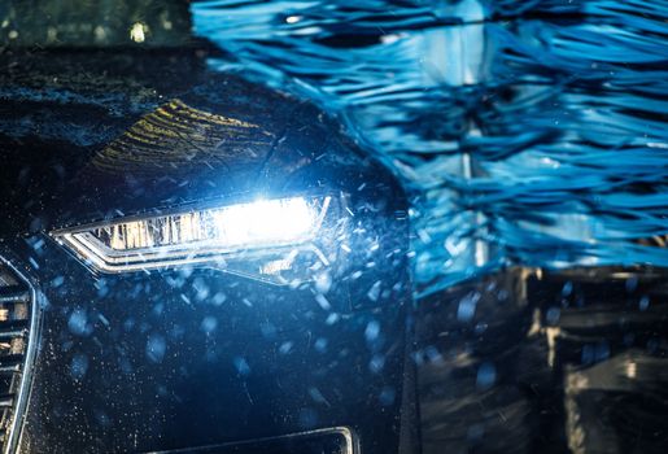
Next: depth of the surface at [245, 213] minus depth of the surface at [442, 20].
-1.1 feet

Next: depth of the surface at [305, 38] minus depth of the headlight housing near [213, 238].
1.1 feet

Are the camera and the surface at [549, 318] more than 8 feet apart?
No

